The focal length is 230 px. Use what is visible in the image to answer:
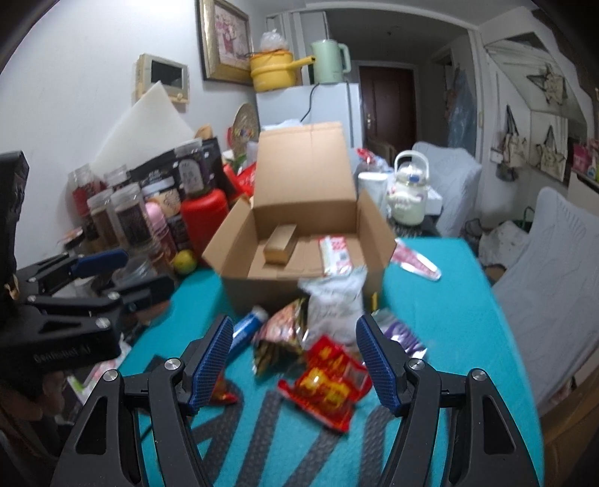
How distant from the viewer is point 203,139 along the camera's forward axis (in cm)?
45.8

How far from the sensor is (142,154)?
0.46 m

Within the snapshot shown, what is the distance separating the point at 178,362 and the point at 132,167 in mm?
570

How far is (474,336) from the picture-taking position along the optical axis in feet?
0.83

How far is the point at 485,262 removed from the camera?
116.0cm

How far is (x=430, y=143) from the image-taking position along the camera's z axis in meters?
2.66

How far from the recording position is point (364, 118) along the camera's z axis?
10.470ft

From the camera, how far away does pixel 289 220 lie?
515 mm

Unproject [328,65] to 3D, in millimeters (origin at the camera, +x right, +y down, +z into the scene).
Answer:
(157, -885, 793)

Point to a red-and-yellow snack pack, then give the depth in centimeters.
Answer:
[326,386], 21.9 centimeters

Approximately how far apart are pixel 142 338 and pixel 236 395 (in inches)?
8.56

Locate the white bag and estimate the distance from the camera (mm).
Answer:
[333,300], 261 mm

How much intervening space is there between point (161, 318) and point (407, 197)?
0.60 m

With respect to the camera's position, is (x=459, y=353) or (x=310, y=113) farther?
(x=310, y=113)

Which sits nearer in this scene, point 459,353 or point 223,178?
point 459,353

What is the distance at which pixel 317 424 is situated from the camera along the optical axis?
0.21 m

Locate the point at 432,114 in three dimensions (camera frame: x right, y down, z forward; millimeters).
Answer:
(1954, -2004, 2366)

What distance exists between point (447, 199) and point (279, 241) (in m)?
0.54

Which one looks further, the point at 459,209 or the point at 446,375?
the point at 459,209
